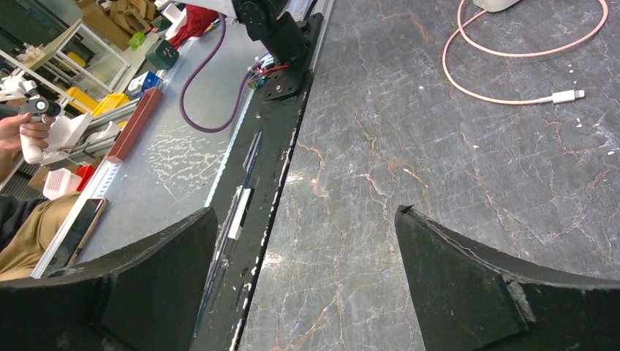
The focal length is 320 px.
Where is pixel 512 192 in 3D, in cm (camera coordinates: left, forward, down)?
(-16.2, 24.8, 1.3)

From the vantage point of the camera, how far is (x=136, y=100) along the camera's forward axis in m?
0.791

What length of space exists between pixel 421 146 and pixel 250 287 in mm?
229

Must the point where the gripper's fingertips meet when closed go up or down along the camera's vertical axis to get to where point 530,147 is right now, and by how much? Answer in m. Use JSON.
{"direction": "up", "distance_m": 0.041}

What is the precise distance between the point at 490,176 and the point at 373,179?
105 millimetres

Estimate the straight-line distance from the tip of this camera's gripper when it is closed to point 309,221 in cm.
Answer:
19.2

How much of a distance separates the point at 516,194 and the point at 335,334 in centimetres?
18.4

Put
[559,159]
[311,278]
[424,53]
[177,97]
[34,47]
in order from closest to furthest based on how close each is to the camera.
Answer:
1. [559,159]
2. [311,278]
3. [424,53]
4. [177,97]
5. [34,47]

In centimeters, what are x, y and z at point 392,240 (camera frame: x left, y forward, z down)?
(-7.4, 28.1, 5.7)

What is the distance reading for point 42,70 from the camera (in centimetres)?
382.3

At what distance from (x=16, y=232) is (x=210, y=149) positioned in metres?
0.886

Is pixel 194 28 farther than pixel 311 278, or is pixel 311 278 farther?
pixel 194 28

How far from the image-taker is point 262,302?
1.037ft

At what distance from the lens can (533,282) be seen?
0.061m

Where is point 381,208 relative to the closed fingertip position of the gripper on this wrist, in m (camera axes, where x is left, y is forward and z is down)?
(-0.071, 0.153, 0.013)

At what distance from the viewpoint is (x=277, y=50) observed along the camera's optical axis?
493 mm

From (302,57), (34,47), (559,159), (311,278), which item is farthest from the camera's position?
(34,47)

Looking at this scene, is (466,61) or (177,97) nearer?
(466,61)

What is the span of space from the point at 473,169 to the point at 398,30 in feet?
0.829

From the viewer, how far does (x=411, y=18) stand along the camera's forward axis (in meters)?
0.433

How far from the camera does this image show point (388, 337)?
24.1cm

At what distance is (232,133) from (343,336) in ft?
1.174

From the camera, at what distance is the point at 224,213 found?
1.359ft

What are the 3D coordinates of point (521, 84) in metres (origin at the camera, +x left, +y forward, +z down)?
(-0.200, 0.294, -0.086)

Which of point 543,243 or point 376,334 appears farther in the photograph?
point 376,334

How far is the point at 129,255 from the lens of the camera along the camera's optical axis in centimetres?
8.7

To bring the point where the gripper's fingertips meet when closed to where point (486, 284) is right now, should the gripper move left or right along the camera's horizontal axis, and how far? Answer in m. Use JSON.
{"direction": "right", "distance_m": 0.043}
